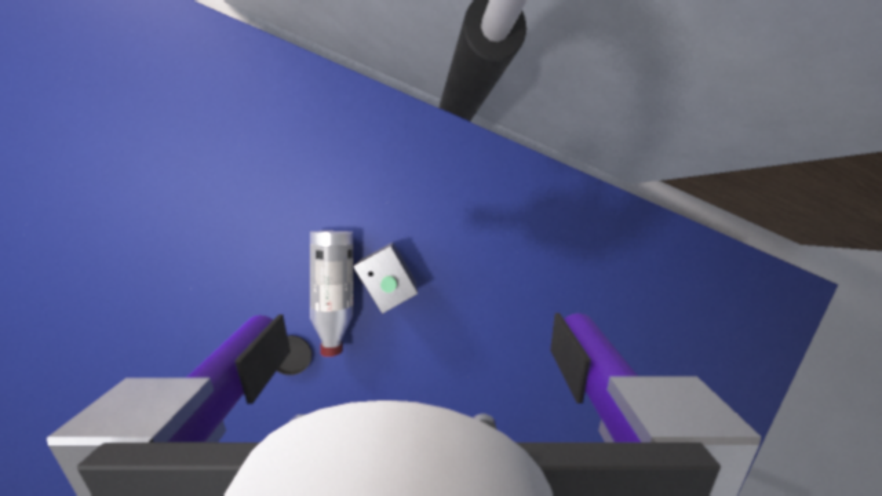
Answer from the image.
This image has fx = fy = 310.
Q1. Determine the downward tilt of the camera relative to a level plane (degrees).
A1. 81

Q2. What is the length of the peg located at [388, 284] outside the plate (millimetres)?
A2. 9

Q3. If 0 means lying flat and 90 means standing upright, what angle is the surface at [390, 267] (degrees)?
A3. 2

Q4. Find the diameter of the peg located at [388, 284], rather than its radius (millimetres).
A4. 20

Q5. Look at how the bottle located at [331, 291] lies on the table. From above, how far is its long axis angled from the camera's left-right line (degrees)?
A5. 88

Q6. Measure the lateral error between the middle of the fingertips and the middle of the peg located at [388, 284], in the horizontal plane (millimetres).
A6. 53

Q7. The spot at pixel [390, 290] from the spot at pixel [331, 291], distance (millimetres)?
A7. 82

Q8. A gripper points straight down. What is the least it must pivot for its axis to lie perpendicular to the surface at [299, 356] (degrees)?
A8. 2

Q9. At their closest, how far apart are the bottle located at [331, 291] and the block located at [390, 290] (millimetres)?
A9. 9

